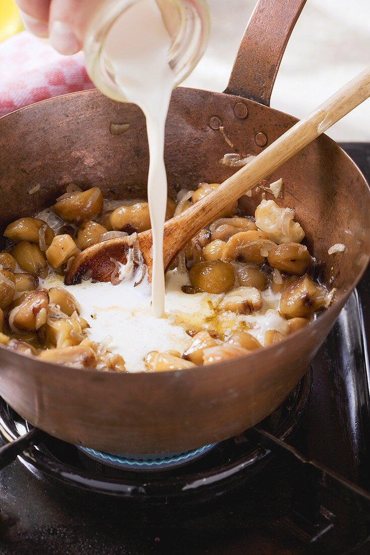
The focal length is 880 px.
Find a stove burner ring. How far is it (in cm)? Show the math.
Pixel: (147, 459)
Edges: (79, 450), (212, 448)
Span in the image = sqrt((212 - 79)^2 + (450 - 448)^2) = 133 px
Real span: about 6.4 cm
Distance = focal length * real span / span in the image = 880 * 6.4 / 133 = 42.3 cm
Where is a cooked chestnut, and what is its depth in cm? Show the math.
Pixel: (248, 247)
Edges: (224, 250), (275, 243)
Span in the image = sqrt((275 - 224)^2 + (250 - 243)^2) = 51 px
Real span: about 3.0 cm
Distance = focal length * real span / span in the image = 880 * 3.0 / 51 = 51.8 cm
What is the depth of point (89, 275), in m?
0.507
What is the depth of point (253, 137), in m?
0.521
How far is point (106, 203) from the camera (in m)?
0.565
